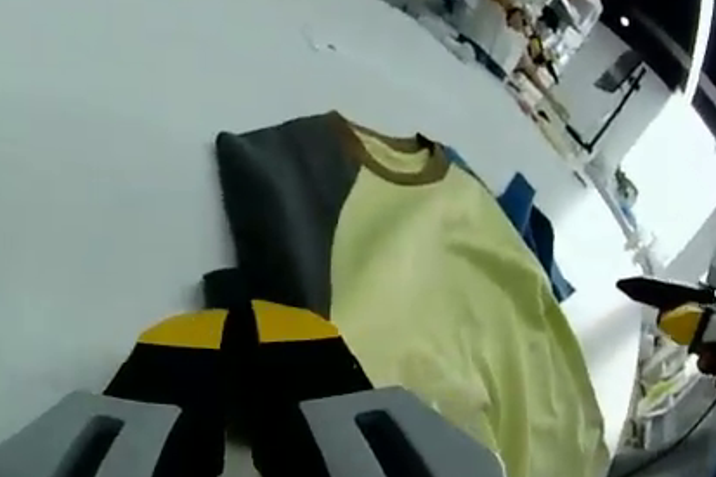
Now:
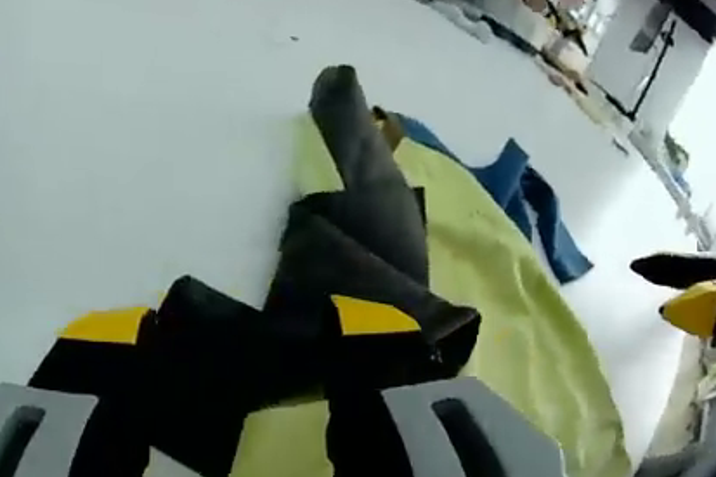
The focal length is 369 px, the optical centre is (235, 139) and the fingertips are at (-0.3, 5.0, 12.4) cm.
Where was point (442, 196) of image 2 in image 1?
[480, 224]
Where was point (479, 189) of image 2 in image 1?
[505, 219]
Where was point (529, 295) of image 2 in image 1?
[545, 315]
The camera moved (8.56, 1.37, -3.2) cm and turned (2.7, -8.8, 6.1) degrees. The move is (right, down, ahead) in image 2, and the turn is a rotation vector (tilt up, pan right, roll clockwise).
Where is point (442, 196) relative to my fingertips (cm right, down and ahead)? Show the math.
In image 1: (480, 224)
Lens distortion: too large to triangulate
Estimated depth ≈ 23.8 cm
Right of the camera ≈ 15.3 cm
Down from the camera ≈ 4.2 cm
Offset = (right, down, depth) - fingertips = (15.3, 4.2, 23.8) - (-0.3, 5.0, 12.4) = (15.6, -0.8, 11.4) cm
If I closed now, would that point be between the fingertips? no
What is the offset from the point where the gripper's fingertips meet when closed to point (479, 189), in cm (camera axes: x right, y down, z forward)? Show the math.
In image 1: (505, 219)
Lens distortion: too large to triangulate
Estimated depth ≈ 24.2 cm
Right of the camera ≈ 19.3 cm
Down from the camera ≈ 4.0 cm
Offset = (right, down, depth) - fingertips = (19.3, 4.0, 24.2) - (-0.3, 5.0, 12.4) = (19.6, -1.0, 11.8) cm
If I closed now, would that point be between the fingertips? no
